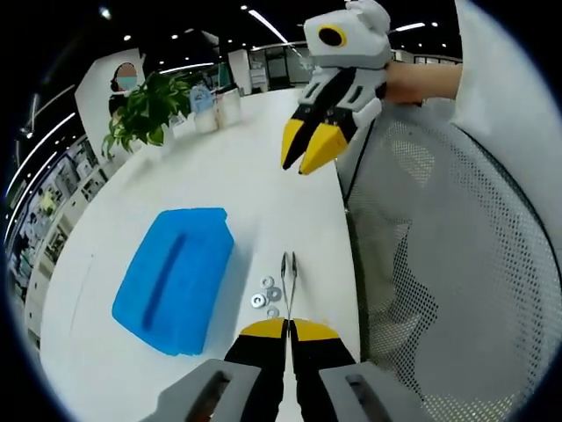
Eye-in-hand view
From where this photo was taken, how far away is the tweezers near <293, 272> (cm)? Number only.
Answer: 20.2
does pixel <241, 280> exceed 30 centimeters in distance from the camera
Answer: No.
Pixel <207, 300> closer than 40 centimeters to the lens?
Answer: Yes.
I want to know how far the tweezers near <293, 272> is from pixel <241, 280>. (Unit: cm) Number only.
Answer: 6.0
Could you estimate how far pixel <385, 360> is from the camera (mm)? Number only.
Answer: 125
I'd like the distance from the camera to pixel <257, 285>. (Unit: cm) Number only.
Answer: 19.6
